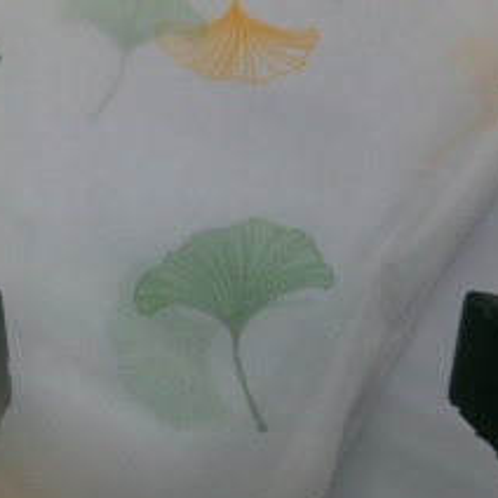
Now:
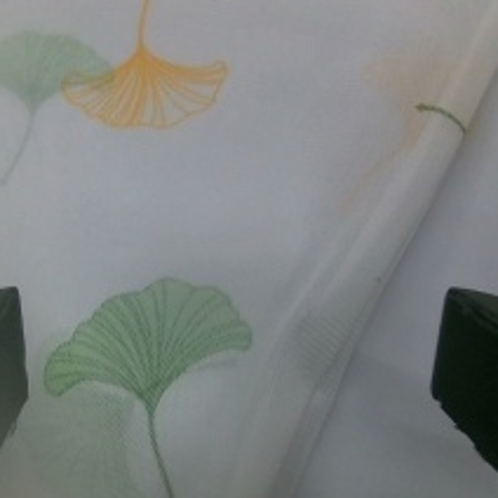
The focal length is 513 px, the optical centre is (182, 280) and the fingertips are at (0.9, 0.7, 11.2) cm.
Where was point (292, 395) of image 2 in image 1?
[370, 332]
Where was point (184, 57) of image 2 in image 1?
[276, 20]
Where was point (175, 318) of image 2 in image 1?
[261, 255]
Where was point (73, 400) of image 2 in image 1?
[162, 320]
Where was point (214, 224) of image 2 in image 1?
[301, 175]
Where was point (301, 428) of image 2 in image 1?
[376, 362]
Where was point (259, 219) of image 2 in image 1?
[344, 174]
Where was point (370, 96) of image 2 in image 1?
[456, 73]
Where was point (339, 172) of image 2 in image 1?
[423, 139]
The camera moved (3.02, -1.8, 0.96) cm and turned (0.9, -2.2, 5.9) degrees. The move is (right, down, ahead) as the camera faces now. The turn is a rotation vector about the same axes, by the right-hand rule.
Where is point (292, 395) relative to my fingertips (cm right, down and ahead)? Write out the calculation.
Same point in image 1: (370, 332)
Lens distortion: small
Corrected for the turn = (370, 332) rotated by (-0.9, 2.2, -5.9) degrees = (398, 320)
Shift in x = 398 - 292 = 106 px
Pixels from centre = 398 - 182 = 216 px
Depth = (focal length · move right - pixels from centre · move ahead) / shift = (513 · 3.02 - 216 · 0.96) / 106 = (1549.26 - 207.36) / 106 = 1341.9 / 106 = 12.7 cm
Right of the camera = (x - centre x) · depth / focal length = (292 - 182) · 12.7 / 513 = 2.7 cm
Down from the camera = (y - centre y) · depth / focal length = (395 - 280) · 12.7 / 513 = 2.8 cm
From the fingertips = (right, down, depth) - fingertips = (2.7, 2.8, 12.7) - (0.9, 0.7, 11.2) = (1.8, 2.1, 1.5) cm
Between the fingers? no
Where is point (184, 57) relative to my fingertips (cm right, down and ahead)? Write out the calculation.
Same point in image 1: (276, 20)
Lens distortion: small
Corrected for the turn = (276, 20) rotated by (-0.9, 2.2, -5.9) degrees = (269, 19)
Shift in x = 269 - 184 = 85 px
Pixels from centre = 269 - 182 = 87 px
Depth = (focal length · move right - pixels from centre · move ahead) / shift = (513 · 3.02 - 87 · 0.96) / 85 = (1549.26 - 83.52) / 85 = 1465.74 / 85 = 17.2 cm
Right of the camera = (x - centre x) · depth / focal length = (184 - 182) · 17.2 / 513 = 0.1 cm
Down from the camera = (y - centre y) · depth / focal length = (57 - 280) · 17.2 / 513 = -7.5 cm
From the fingertips = (right, down, depth) - fingertips = (0.1, -7.5, 17.2) - (0.9, 0.7, 11.2) = (-0.8, -8.2, 6.0) cm
Between the fingers? no
